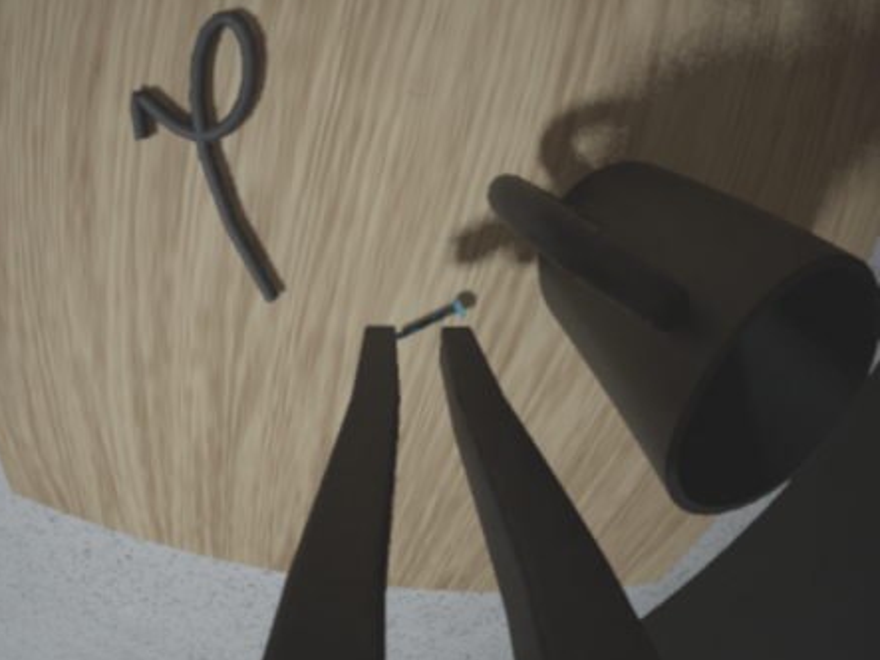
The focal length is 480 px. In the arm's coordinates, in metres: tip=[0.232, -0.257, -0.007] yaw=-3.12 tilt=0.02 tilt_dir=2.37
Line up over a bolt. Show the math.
Bolt: at (434, 319)
Spot straight below the gripper: (407, 285)
Offset right in the picture ≈ 0.009 m
Offset up in the picture ≈ -0.010 m
Picture right, in the arm's axes = (cos(yaw), sin(yaw)) = (cos(-3.12), sin(-3.12)) = (-1.000, -0.022)
Picture up, in the arm's axes = (-sin(yaw), cos(yaw)) = (0.022, -1.000)
Move = offset right · picture right + offset up · picture up = 0.009 · (-1.000, -0.022) + (-0.010) · (0.022, -1.000) = (-0.009, 0.010) m
Target = tip + move = (0.232, -0.257) + (-0.009, 0.010) = (0.223, -0.247) m
Distance to move = √((-0.009)² + 0.010²) = 0.013 m
Already lined up (within 0.02 m)? 0.013 < 0.02, so yes
